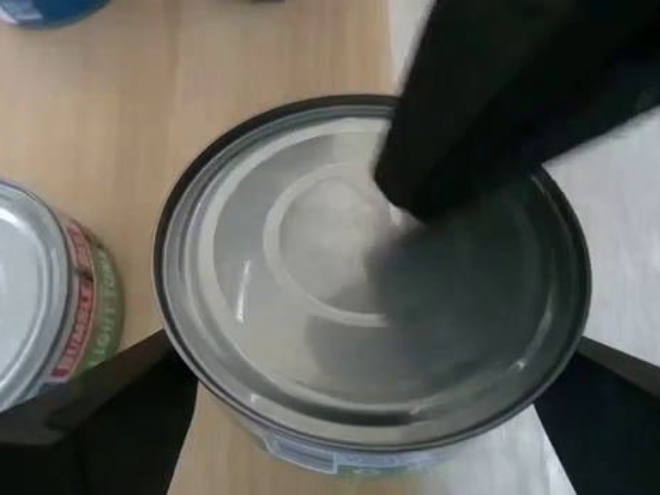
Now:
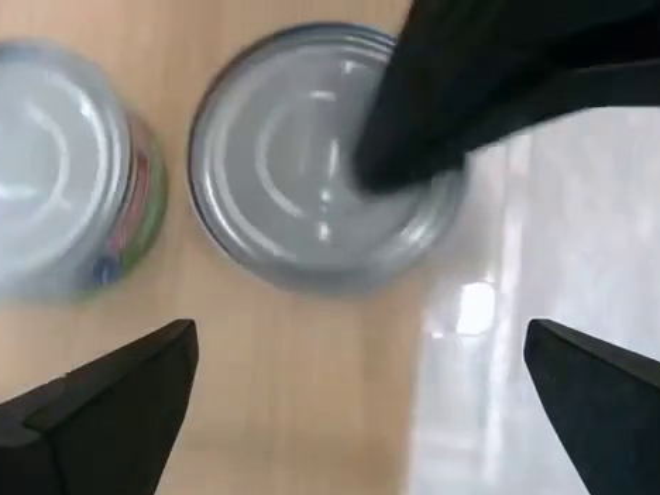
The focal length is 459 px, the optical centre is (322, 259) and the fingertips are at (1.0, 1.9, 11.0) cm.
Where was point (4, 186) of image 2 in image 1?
out of view
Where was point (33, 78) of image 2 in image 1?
out of view
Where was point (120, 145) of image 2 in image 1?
[58, 263]
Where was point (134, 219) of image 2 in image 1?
[81, 341]
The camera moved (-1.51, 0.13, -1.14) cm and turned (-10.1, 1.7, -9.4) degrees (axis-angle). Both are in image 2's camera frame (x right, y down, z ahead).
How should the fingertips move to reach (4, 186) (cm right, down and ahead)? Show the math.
Same point in image 1: out of view, so can't triangulate
Estimated depth ~ 13.1 cm
Right of the camera = (x - centre x) * depth / focal length = (4 - 322) * 13.1 / 459 = -9.1 cm
Down from the camera = (y - centre y) * depth / focal length = (186 - 259) * 13.1 / 459 = -2.1 cm
Offset = (right, down, depth) - fingertips = (-9.1, -2.1, 13.1) - (1.0, 1.9, 11.0) = (-10.1, -4.0, 2.1) cm
Is that point where the fingertips would close? no
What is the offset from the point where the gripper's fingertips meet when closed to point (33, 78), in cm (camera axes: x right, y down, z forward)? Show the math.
Same point in image 1: out of view, so can't triangulate
Estimated depth ~ 13.6 cm
Right of the camera ~ -8.7 cm
Down from the camera ~ -5.5 cm
Offset = (right, down, depth) - fingertips = (-8.7, -5.5, 13.6) - (1.0, 1.9, 11.0) = (-9.7, -7.4, 2.6) cm
Is that point where the fingertips would close? no
